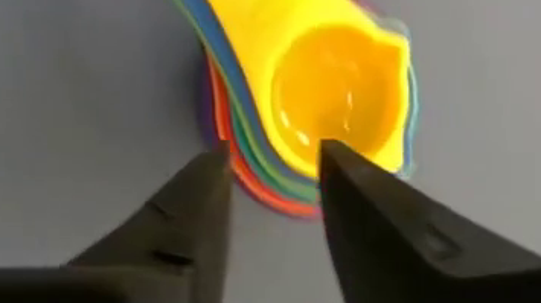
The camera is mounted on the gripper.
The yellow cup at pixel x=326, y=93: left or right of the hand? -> right
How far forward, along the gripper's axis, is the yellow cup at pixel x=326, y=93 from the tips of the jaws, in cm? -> about 6.5 centimetres
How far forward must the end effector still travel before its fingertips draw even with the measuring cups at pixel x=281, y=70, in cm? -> about 6.0 centimetres
